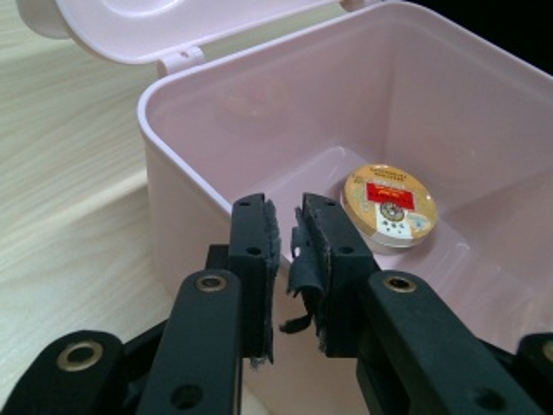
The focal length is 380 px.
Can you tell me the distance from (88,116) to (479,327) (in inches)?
13.12

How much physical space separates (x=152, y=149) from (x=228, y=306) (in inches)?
2.94

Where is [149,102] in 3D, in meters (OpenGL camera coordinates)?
(-0.046, 0.038, -0.133)

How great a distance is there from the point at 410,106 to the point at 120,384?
278 millimetres

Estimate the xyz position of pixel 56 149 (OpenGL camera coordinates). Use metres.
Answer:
(-0.167, 0.044, -0.271)

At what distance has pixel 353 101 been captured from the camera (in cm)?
29.1

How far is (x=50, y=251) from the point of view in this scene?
0.731 feet

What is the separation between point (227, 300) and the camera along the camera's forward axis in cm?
6.7

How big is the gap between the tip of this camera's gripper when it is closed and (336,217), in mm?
22

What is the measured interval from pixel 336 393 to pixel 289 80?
16.8 centimetres

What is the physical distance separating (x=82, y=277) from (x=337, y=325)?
190 millimetres

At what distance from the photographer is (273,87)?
211 millimetres

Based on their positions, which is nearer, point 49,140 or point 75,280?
point 75,280

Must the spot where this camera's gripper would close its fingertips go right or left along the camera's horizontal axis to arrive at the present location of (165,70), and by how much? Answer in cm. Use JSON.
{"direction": "left", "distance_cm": 4.9}

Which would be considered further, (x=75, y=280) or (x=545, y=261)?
(x=545, y=261)

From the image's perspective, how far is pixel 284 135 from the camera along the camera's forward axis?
25.6cm

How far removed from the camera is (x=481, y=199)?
281 millimetres

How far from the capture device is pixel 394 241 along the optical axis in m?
0.261

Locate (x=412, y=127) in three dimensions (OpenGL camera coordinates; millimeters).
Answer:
(103, 61, -292)

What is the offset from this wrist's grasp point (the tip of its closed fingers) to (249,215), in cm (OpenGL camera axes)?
(-1.0, 0.4, 1.9)

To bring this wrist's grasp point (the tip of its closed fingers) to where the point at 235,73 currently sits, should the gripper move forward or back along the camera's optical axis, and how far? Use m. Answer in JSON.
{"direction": "forward", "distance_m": 0.065}

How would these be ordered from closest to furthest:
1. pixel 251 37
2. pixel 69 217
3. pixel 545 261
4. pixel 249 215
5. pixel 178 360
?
pixel 178 360 < pixel 249 215 < pixel 69 217 < pixel 545 261 < pixel 251 37

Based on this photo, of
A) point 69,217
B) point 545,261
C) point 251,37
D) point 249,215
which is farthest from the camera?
point 251,37

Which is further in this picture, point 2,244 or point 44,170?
point 44,170

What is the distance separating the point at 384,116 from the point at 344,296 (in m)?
0.250

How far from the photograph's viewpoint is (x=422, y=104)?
27.8cm

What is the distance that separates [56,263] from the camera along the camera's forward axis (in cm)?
21.9
